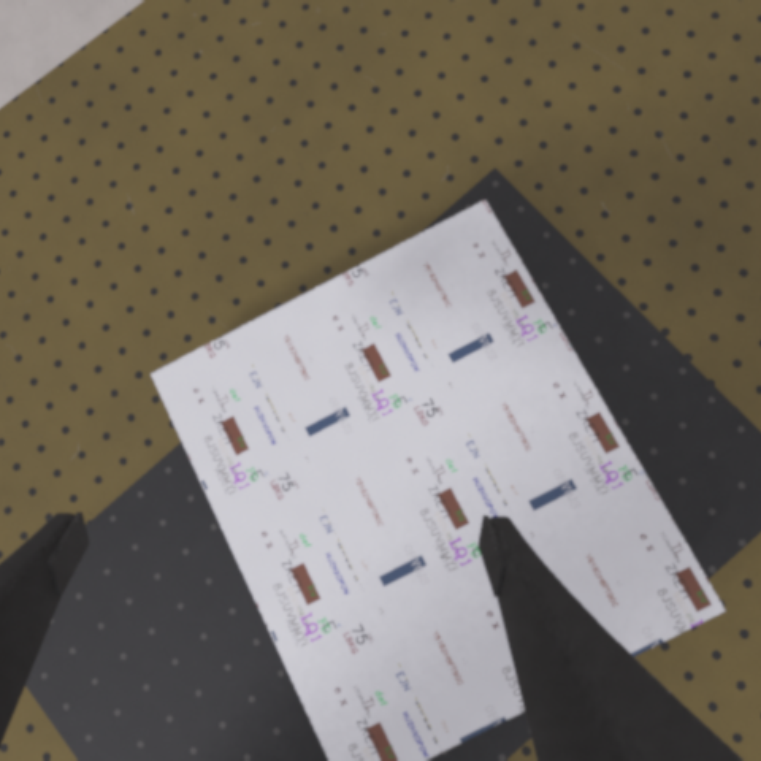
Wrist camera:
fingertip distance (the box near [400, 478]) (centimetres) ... 10.2
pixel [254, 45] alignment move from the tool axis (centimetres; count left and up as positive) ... (3.0, 11.5)
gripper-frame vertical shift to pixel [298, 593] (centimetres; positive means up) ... -8.7
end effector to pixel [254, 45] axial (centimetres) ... 25.5
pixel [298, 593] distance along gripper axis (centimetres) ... 5.8
